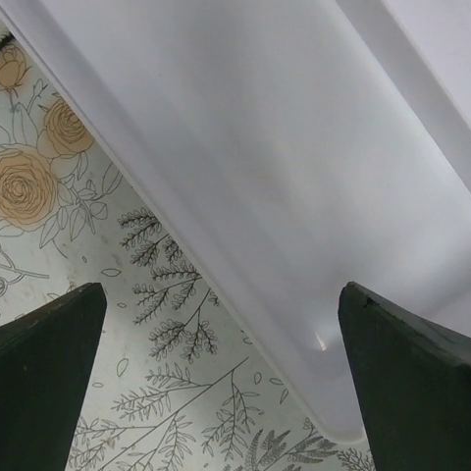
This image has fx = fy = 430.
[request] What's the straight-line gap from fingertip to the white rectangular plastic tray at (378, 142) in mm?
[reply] ~98 mm
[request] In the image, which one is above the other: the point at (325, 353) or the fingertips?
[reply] the fingertips
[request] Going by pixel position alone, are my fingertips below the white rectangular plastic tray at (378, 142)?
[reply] yes
